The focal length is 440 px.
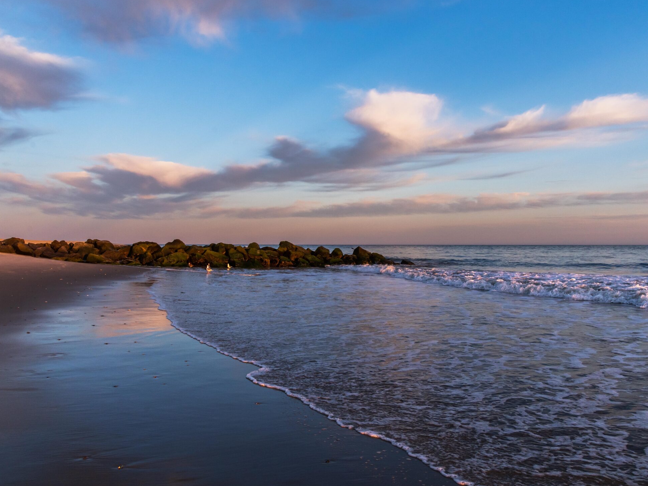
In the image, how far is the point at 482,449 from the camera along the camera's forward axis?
13.7 ft

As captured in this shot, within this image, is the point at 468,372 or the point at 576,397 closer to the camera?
the point at 576,397

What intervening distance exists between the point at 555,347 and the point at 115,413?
25.1 feet

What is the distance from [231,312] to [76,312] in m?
4.09

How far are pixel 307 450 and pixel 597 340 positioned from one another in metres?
7.69

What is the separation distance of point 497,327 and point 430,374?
4.57m

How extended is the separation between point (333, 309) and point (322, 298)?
294 cm

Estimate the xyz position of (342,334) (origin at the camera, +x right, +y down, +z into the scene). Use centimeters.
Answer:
(43, 206, 990)

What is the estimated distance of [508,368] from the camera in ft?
22.9

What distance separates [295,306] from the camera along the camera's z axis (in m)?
14.3

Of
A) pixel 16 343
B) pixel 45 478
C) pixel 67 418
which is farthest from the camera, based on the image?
pixel 16 343

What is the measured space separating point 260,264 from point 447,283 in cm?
1918

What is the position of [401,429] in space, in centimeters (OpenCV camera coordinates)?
(84, 199, 468)

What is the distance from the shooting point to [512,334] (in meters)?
9.70

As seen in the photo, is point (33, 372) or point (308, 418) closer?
point (308, 418)

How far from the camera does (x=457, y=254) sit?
70.7 m

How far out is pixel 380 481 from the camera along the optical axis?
3.62m

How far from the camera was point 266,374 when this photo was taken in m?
6.81

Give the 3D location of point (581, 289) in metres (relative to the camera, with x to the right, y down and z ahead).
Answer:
(10.19, 1.86, 16.85)

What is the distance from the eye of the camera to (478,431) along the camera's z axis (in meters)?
4.60

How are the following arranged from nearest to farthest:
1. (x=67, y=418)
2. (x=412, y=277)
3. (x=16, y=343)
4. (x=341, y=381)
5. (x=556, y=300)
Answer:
(x=67, y=418) < (x=341, y=381) < (x=16, y=343) < (x=556, y=300) < (x=412, y=277)

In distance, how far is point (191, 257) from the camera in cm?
3807

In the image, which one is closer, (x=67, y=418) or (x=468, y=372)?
(x=67, y=418)
